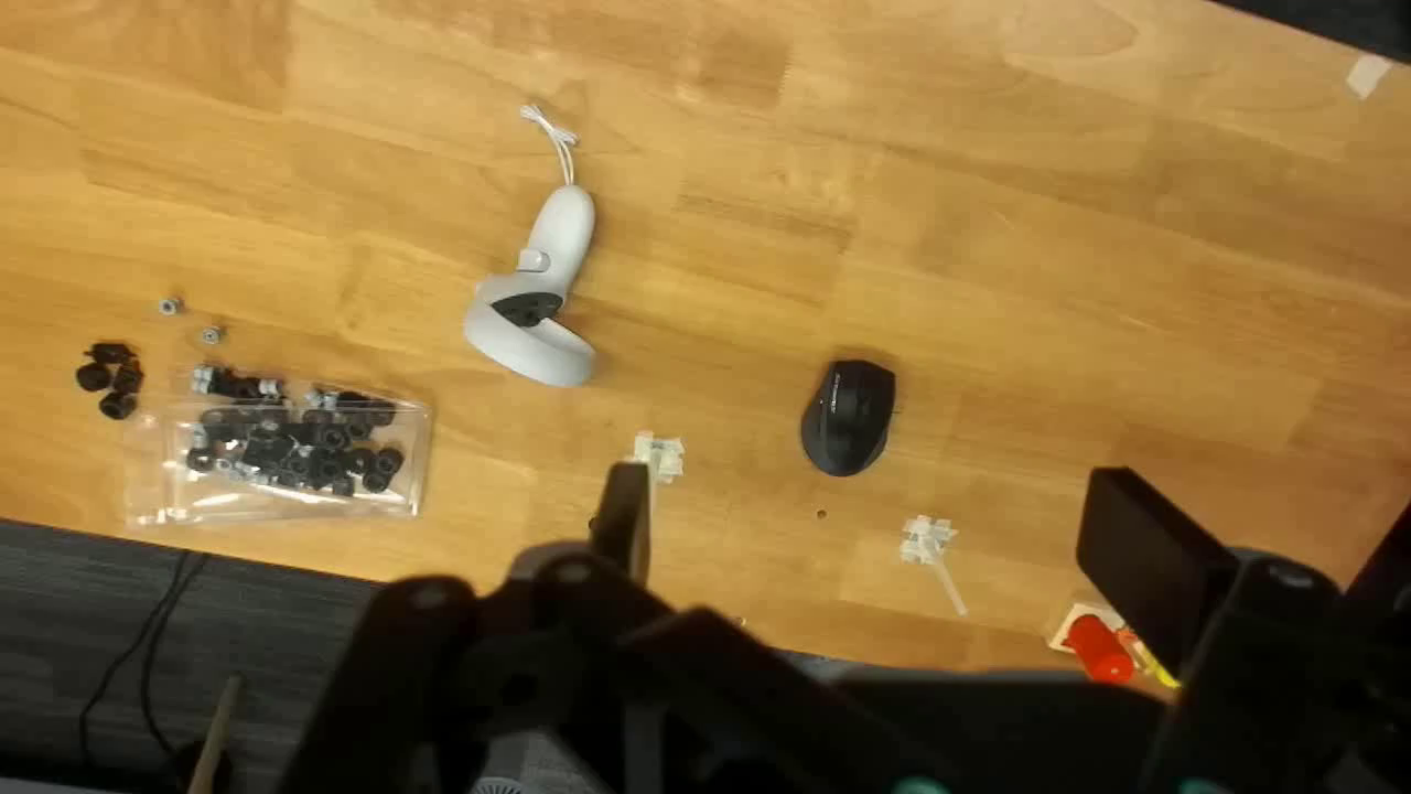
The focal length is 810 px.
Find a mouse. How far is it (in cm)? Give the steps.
Location: (854, 398)
Endpoints: (834, 475), (859, 359)
Size in pixels = sqrt((859 - 834)**2 + (475 - 359)**2) = 119 px
True size ~ 9.9 cm
Depth = focal length * true size / size in pixels = 810 * 9.9 / 119 = 67.4 cm
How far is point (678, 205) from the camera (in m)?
0.58
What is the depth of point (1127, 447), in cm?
68.8
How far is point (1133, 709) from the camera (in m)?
0.09
